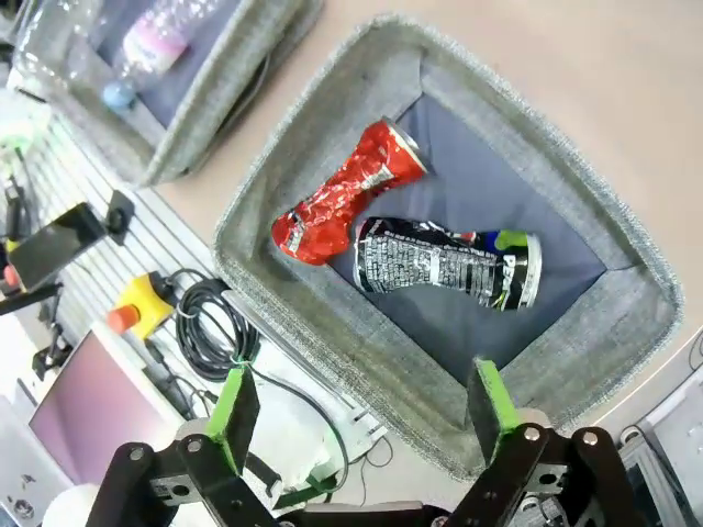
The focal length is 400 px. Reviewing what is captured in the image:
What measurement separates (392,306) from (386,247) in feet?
0.246

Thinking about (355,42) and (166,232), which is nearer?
(355,42)

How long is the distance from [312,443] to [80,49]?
1.987 ft

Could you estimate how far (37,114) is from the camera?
1.901 feet

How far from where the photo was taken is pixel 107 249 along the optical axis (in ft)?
1.982

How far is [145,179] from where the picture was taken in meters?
0.287

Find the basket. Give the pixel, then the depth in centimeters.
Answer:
[330,329], 31.8 centimeters

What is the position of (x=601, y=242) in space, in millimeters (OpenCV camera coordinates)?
(190, -23, 262)

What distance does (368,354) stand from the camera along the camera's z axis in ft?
1.088

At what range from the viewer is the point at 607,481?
71 mm

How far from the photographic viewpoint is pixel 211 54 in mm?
233

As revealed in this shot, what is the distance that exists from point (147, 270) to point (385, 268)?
0.466 meters

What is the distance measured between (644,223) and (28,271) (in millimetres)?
730

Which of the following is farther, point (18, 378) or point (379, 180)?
point (18, 378)

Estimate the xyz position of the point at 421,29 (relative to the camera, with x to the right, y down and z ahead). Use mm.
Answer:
(39, -138, 195)

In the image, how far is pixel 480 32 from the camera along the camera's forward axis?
10.26 inches

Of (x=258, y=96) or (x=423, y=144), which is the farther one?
(x=258, y=96)

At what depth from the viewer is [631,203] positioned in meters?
0.262
